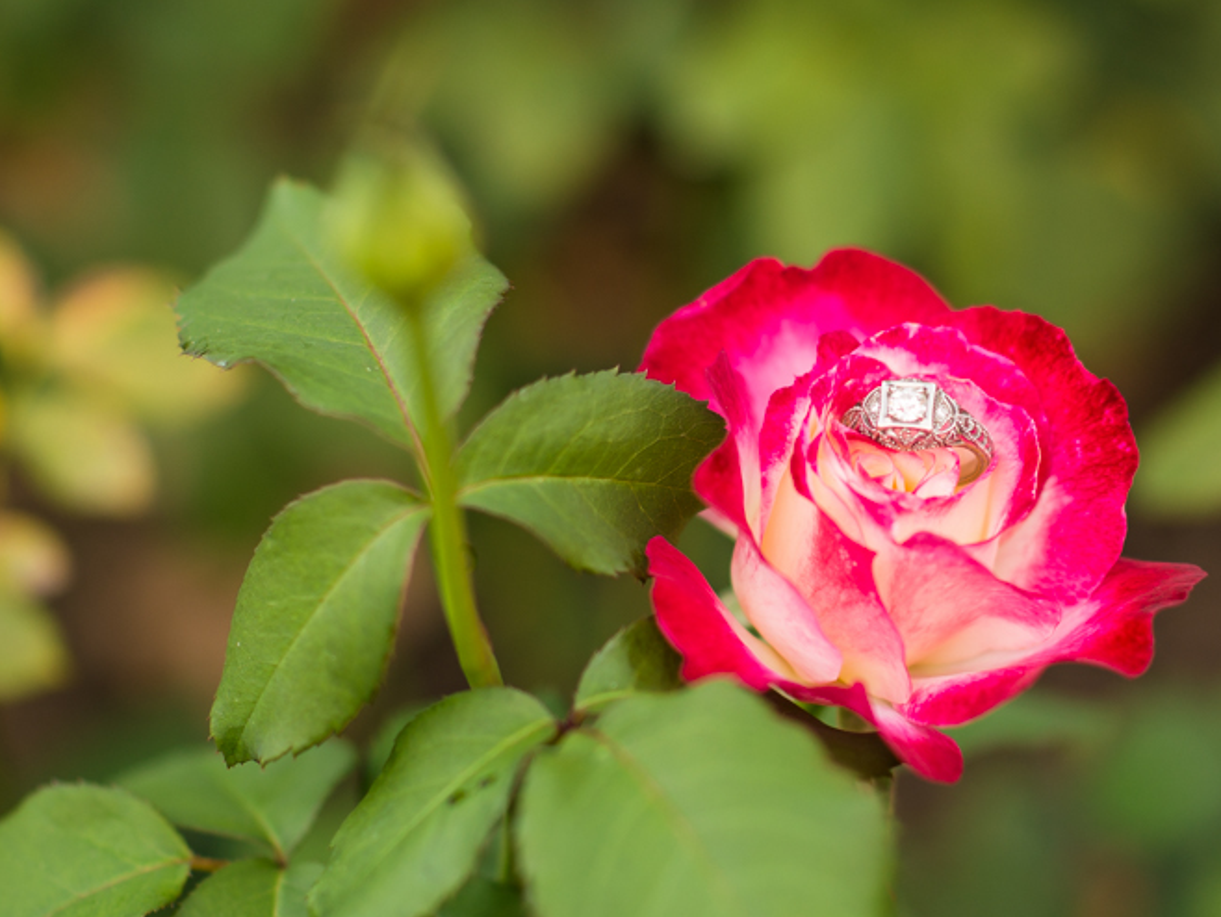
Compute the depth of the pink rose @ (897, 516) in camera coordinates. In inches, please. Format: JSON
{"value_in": 8.8}

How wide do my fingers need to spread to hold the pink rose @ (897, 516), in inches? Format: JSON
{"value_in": 3.1}

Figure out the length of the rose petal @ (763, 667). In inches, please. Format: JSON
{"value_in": 1.8}

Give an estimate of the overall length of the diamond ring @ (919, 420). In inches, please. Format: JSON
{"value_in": 0.7}

